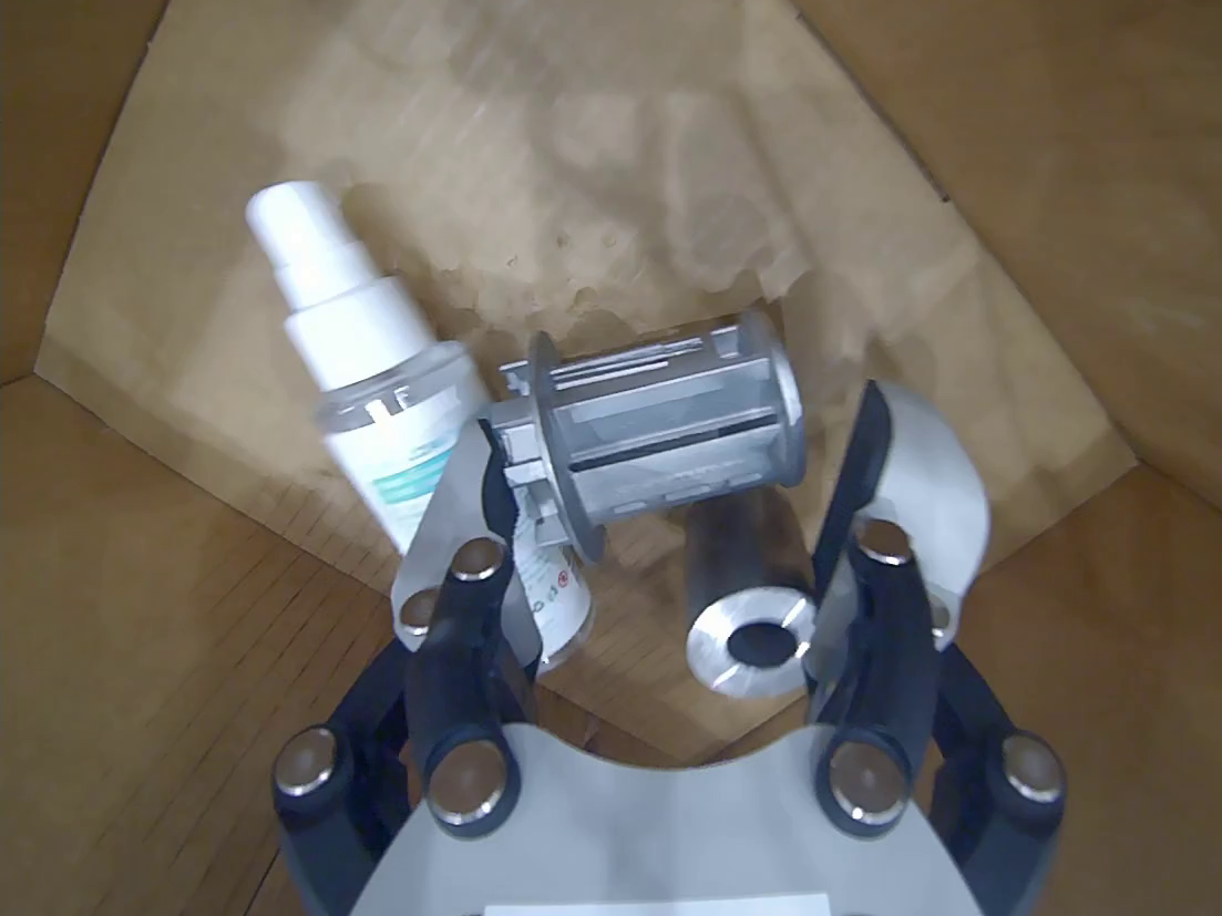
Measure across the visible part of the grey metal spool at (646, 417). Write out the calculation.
True size ~ 5.9 cm
Edges: (508, 471), (789, 362)
Size in pixels = sqrt((789 - 508)**2 + (471 - 362)**2) = 301 px
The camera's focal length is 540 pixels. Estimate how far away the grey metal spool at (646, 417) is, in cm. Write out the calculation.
Depth = focal length * true size / size in pixels = 540 * 5.9 / 301 = 10.6 cm
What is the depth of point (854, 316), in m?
0.154
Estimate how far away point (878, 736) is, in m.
0.064
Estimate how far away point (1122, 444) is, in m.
0.172
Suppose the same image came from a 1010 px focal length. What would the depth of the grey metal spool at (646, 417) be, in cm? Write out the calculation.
Depth = focal length * true size / size in pixels = 1010 * 5.9 / 301 = 19.8 cm
